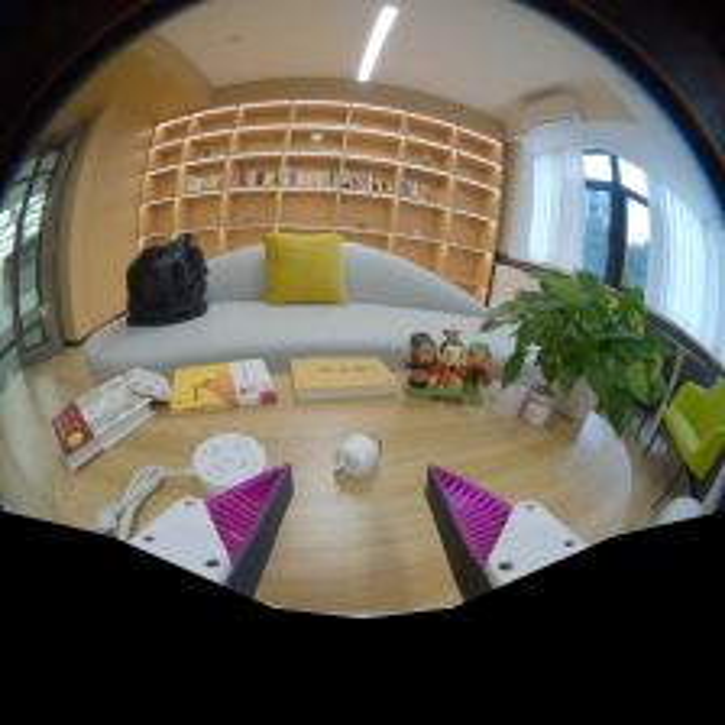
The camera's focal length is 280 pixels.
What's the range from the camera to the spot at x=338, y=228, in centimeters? About 250.5 centimeters
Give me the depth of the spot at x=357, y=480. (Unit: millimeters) About 349 millimeters
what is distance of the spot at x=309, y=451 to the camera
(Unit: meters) About 0.388 meters
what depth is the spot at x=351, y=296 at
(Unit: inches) About 56.6 inches
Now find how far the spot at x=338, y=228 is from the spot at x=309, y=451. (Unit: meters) About 2.548 meters
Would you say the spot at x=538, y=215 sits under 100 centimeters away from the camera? No
